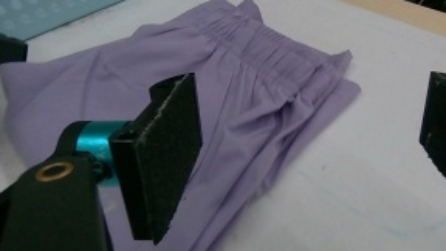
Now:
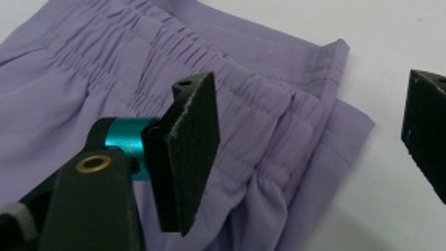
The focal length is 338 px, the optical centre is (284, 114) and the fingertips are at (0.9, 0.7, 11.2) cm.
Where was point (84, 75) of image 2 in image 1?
[215, 41]
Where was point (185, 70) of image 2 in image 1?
[271, 43]
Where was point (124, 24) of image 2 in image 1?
[241, 21]
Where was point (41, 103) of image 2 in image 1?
[192, 49]
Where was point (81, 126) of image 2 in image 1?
[210, 63]
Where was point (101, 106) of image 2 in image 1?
[222, 55]
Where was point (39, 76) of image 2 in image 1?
[192, 38]
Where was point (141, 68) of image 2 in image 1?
[248, 40]
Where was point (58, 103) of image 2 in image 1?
[201, 50]
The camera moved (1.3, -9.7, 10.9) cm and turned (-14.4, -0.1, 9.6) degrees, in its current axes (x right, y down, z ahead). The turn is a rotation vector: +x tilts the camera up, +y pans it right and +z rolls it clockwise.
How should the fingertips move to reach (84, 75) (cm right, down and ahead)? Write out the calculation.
In image 1: (215, 41)
Lens distortion: small
With the camera's turn undone = (215, 41) rotated by (14.4, 0.1, -9.6) degrees = (190, -40)
Disparity in y = -40 - 75 = -115 px
Pixels from centre = -40 - 114 = -154 px
Depth = (focal length * move down - pixels from centre * move ahead) / disparity = (338 * (-9.7) - (-154) * 10.9) / (-115) = (-3278.6 - (-1678.6)) / (-115) = -1600 / (-115) = 13.9 cm
Right of the camera = (x - centre x) * depth / focal length = (84 - 284) * 13.9 / 338 = -8.2 cm
Down from the camera = (y - centre y) * depth / focal length = (75 - 114) * 13.9 / 338 = -1.6 cm
From the fingertips = (right, down, depth) - fingertips = (-8.2, -1.6, 13.9) - (0.9, 0.7, 11.2) = (-9.1, -2.3, 2.7) cm
Would closing now pinch that exact spot? no
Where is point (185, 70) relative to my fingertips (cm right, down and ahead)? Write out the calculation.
In image 1: (271, 43)
Lens distortion: small
With the camera's turn undone = (271, 43) rotated by (14.4, 0.1, -9.6) degrees = (250, -49)
Disparity in y = -49 - 70 = -119 px
Pixels from centre = -49 - 114 = -163 px
Depth = (focal length * move down - pixels from centre * move ahead) / disparity = (338 * (-9.7) - (-163) * 10.9) / (-119) = (-3278.6 - (-1776.7)) / (-119) = -1501.9 / (-119) = 12.6 cm
Right of the camera = (x - centre x) * depth / focal length = (185 - 284) * 12.6 / 338 = -3.7 cm
Down from the camera = (y - centre y) * depth / focal length = (70 - 114) * 12.6 / 338 = -1.6 cm
From the fingertips = (right, down, depth) - fingertips = (-3.7, -1.6, 12.6) - (0.9, 0.7, 11.2) = (-4.6, -2.3, 1.4) cm
Would closing now pinch that exact spot? no
